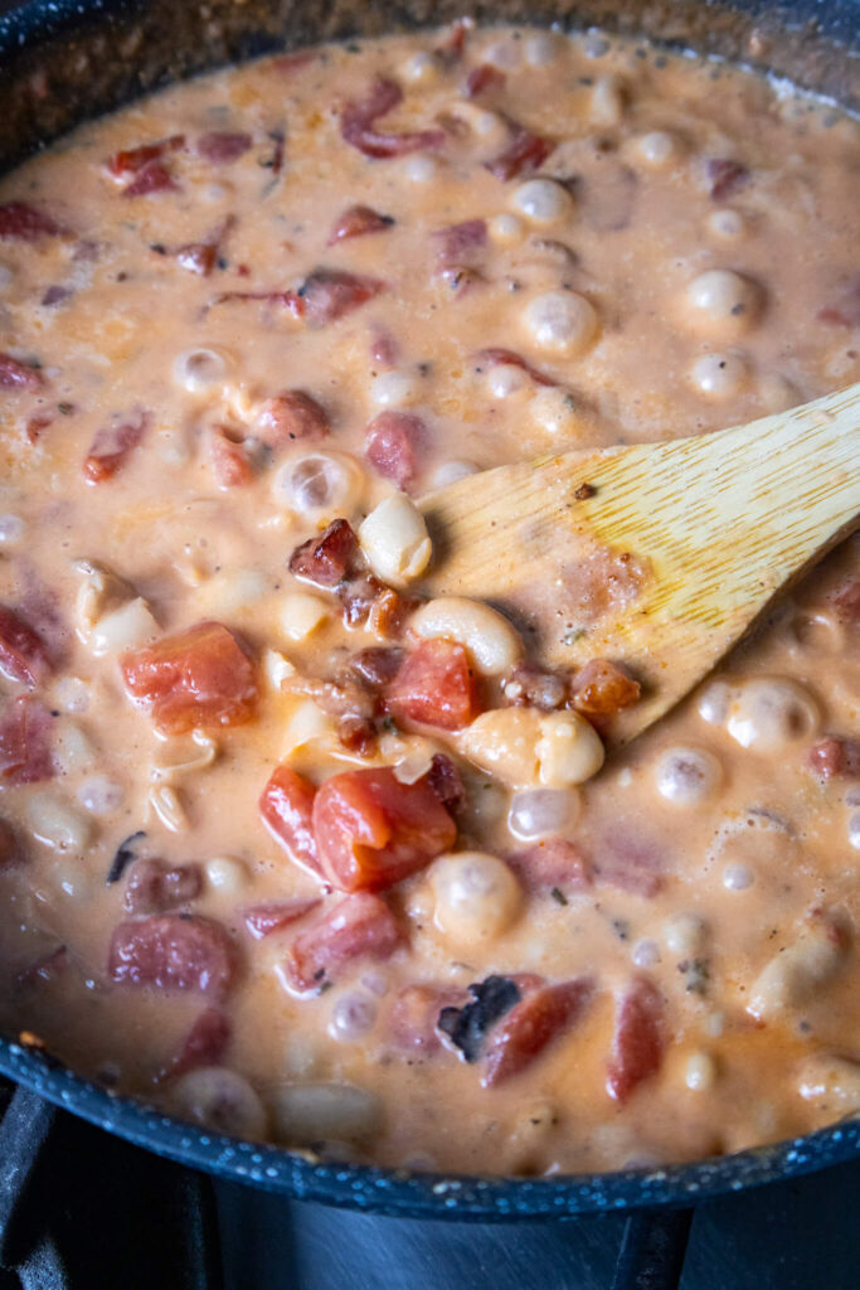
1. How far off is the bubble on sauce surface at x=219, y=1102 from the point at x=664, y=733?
8.5 cm
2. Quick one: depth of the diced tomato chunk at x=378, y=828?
28.2 cm
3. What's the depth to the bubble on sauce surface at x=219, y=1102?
27.2 cm
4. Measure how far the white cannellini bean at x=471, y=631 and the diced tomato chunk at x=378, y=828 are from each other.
3.6 cm
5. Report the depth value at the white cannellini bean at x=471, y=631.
30.1 cm
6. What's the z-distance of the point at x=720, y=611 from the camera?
30.3 cm
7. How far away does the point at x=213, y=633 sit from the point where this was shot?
30.5 cm
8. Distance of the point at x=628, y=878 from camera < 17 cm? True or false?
False
